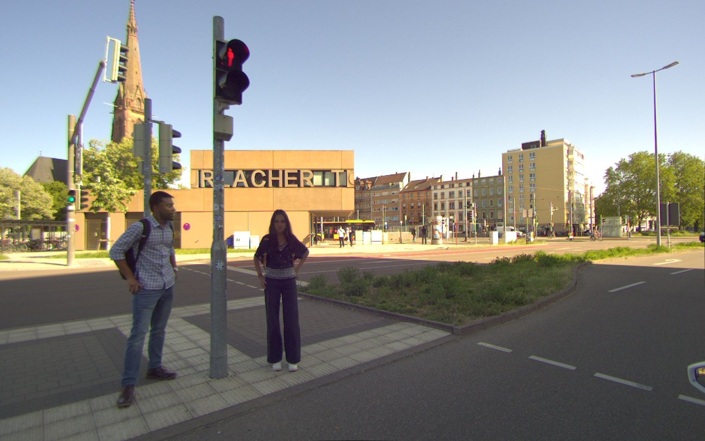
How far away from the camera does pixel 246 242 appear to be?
27967 millimetres

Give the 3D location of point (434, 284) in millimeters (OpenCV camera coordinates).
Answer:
(1557, 1158, 7092)

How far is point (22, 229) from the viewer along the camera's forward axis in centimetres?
4806

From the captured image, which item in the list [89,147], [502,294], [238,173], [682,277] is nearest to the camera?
[502,294]

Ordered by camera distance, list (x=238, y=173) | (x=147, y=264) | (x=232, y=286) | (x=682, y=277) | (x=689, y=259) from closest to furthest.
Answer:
(x=147, y=264), (x=232, y=286), (x=682, y=277), (x=689, y=259), (x=238, y=173)

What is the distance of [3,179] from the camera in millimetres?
78071

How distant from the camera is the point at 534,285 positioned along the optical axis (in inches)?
317

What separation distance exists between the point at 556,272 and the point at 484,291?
5.12 meters

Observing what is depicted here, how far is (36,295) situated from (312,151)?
2254 centimetres

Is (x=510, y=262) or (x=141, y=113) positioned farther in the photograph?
(x=510, y=262)

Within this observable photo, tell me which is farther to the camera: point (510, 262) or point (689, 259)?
point (689, 259)

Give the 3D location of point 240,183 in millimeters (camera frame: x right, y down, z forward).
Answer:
(-9055, -2973, 28632)

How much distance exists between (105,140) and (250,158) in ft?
202

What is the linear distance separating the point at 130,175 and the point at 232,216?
52.1 metres

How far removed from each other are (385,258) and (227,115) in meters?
14.2

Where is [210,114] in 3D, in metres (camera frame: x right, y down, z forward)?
(-1.42, -1.03, 3.56)

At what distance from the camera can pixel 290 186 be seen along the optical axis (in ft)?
94.1

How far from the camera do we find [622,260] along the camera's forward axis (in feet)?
52.5

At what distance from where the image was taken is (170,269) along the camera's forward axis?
3.67 metres

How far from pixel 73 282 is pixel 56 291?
49.2 inches

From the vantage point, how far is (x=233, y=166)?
2851 cm

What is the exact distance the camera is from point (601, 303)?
280 inches

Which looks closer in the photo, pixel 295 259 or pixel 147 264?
pixel 147 264
